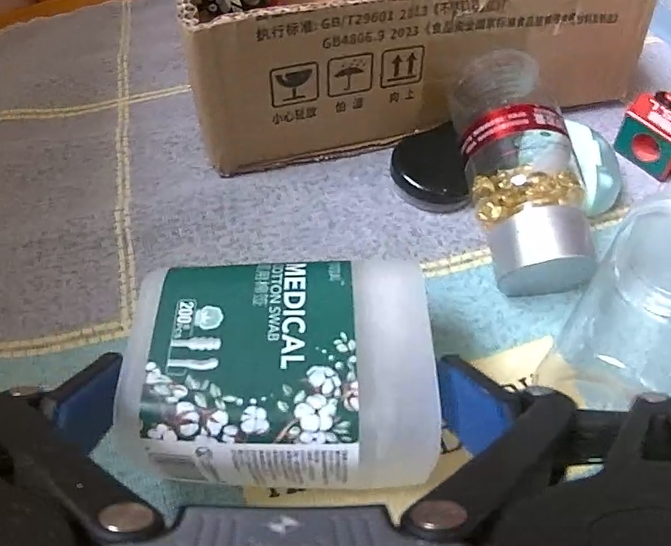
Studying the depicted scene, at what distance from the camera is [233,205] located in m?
0.223

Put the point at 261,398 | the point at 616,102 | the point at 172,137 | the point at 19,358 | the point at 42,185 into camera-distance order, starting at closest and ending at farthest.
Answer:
the point at 261,398 < the point at 19,358 < the point at 42,185 < the point at 172,137 < the point at 616,102

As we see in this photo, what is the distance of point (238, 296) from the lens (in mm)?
146

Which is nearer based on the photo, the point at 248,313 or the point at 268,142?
the point at 248,313

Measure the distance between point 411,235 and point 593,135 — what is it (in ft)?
0.361

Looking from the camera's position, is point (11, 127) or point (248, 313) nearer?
point (248, 313)

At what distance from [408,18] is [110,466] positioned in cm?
20.0

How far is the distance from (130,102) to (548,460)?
0.884 ft

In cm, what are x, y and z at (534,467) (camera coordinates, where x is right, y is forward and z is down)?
(3.2, 7.5, 3.1)

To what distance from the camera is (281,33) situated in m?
0.184

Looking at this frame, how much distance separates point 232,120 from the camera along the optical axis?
20.9 centimetres

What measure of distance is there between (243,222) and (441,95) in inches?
4.30

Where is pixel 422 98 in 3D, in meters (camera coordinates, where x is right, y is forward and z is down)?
(0.041, 0.234, -0.079)

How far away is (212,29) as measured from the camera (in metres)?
0.174

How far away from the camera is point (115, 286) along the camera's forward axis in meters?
0.194

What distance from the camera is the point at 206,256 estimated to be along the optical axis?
20.6 cm

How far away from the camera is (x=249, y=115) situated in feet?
0.690
